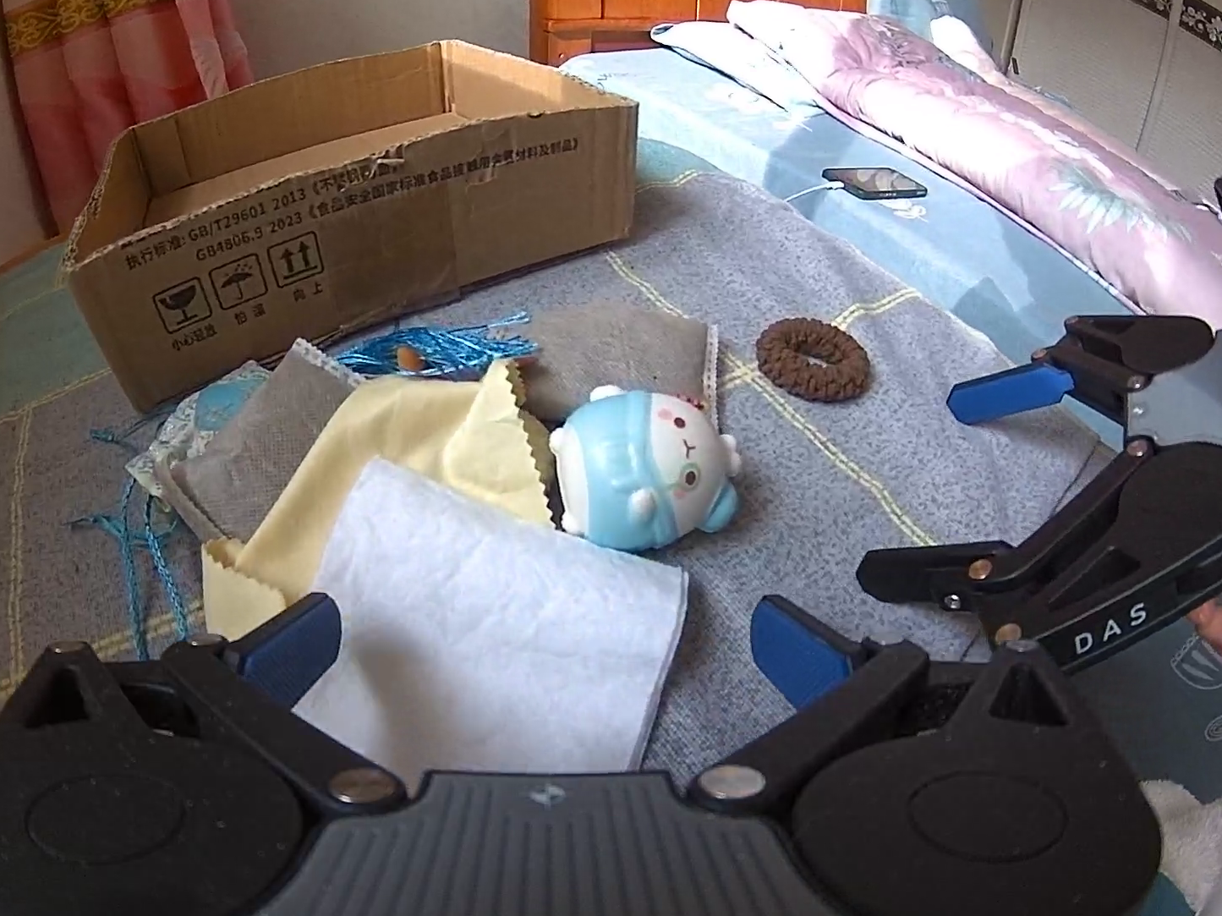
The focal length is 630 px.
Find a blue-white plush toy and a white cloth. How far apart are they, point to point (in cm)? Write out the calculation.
Blue-white plush toy: pixel (645, 468), depth ≈ 16.1 cm
White cloth: pixel (500, 644), depth ≈ 15.4 cm
Difference in the image plane ≈ 5.8 cm
Depth difference = 16.1 − 15.4 = 0.7 cm
Distance = √(difference in the image plane² + depth difference²) = √(5.8² + 0.7²) = 5.8 cm
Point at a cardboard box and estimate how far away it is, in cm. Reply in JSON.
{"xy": [326, 200], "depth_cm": 21.1}
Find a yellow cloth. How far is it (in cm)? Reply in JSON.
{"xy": [471, 437], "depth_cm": 18.5}
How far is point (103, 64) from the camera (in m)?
0.52
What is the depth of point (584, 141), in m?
0.25
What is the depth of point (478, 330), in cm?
22.2
